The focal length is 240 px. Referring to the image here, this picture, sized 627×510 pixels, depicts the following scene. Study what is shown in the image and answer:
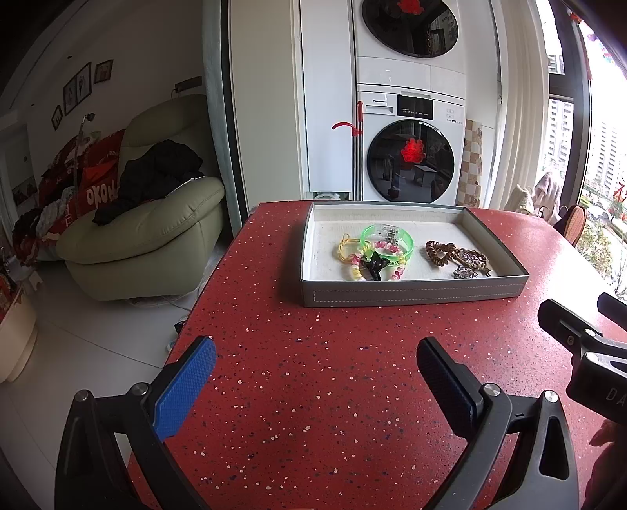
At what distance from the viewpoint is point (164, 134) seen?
1.054m

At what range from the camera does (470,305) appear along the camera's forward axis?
23.8 centimetres

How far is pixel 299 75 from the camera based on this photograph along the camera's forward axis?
2.546 ft

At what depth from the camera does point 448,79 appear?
80.1 centimetres

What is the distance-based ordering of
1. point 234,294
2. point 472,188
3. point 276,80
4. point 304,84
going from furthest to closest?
1. point 472,188
2. point 304,84
3. point 276,80
4. point 234,294

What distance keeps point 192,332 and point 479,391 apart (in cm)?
25.7

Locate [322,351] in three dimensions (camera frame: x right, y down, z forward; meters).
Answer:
(0.006, 0.075, 0.209)

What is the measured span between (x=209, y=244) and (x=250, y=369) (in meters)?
0.860

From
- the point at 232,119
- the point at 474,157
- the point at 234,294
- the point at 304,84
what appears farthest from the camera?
the point at 474,157

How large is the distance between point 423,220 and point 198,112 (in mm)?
1390

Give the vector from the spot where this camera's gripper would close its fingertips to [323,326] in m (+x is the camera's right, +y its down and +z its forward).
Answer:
(0.007, 0.023, 0.103)

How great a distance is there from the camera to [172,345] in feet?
2.719

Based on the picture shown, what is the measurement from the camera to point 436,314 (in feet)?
0.764

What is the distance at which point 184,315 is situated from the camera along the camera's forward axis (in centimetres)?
98.0

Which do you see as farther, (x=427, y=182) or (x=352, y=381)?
(x=427, y=182)

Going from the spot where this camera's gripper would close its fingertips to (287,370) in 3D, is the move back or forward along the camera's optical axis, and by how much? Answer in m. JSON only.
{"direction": "forward", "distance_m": 0.065}

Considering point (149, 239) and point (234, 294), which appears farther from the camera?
point (149, 239)

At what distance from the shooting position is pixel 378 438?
14.0cm

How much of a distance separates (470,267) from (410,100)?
3.525ft

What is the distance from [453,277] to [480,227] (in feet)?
0.465

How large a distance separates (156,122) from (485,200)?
2.094 metres

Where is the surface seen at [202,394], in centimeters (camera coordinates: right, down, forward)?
(-9.9, 11.0, 17.5)

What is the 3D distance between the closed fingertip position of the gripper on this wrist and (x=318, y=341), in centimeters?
9.5

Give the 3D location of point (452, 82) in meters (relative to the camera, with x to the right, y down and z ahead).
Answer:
(0.694, -0.944, 0.803)

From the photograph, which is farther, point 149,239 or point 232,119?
point 232,119

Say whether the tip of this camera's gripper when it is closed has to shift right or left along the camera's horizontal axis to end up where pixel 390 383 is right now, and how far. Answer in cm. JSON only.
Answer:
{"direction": "right", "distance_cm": 6.2}

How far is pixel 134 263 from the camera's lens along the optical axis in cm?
79.0
